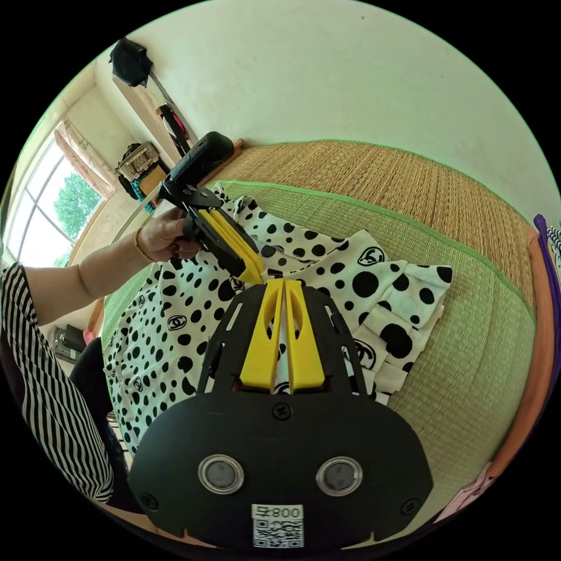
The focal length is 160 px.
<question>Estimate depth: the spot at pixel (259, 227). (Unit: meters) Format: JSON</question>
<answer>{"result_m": 0.360}</answer>
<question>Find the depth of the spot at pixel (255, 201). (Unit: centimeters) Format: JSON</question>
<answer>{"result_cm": 40.1}</answer>
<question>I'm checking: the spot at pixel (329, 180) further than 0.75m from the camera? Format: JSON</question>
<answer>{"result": false}</answer>
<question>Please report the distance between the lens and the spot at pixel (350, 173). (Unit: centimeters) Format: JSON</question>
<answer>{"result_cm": 35.2}</answer>
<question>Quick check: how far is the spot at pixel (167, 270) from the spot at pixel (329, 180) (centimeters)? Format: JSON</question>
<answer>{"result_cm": 50.7}</answer>
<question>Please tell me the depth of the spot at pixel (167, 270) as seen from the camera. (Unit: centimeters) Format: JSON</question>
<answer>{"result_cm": 40.0}</answer>
